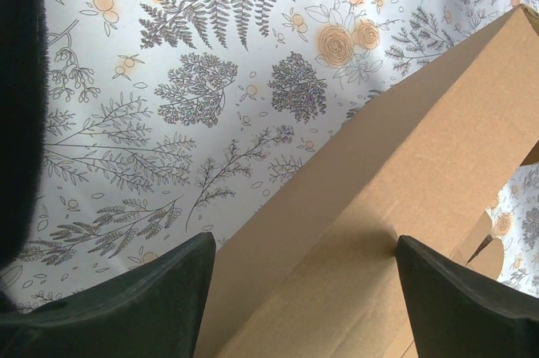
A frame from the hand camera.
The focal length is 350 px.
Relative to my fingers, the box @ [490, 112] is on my right.
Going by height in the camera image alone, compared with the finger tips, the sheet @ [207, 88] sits higher.
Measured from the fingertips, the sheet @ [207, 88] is 0.191 metres away.
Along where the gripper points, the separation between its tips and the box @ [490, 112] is 0.059 metres.
